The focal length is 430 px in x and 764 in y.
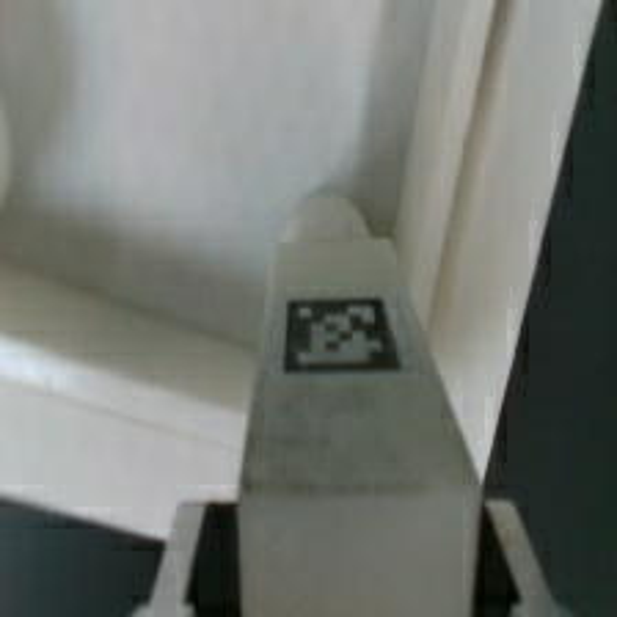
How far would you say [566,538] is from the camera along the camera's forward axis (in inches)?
6.69

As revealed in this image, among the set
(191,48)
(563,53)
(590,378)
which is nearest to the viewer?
(563,53)

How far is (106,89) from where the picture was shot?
12.8 centimetres

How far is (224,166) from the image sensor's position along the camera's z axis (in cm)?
13.4

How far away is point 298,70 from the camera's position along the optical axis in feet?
0.42

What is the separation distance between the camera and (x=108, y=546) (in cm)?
16.0

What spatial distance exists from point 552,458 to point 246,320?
11.6 cm

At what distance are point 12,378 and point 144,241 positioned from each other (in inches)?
1.61

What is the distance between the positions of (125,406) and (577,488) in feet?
0.53

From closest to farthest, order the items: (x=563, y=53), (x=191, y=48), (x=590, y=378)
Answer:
(x=563, y=53), (x=191, y=48), (x=590, y=378)

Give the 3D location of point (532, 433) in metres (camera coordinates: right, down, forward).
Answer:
(0.081, 0.027, 0.160)

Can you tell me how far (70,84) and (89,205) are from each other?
20 millimetres

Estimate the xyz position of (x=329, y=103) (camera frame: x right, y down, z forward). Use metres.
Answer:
(0.005, -0.034, 0.131)

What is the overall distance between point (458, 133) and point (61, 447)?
0.12 meters

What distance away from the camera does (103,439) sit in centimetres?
12.3

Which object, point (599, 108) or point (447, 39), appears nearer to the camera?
point (447, 39)

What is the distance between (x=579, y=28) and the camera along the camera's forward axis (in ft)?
0.34

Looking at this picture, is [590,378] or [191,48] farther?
[590,378]

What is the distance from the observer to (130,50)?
127mm

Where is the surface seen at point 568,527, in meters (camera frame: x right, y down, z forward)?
(0.099, 0.049, 0.169)

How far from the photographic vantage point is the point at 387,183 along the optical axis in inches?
5.38

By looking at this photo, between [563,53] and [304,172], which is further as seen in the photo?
[304,172]
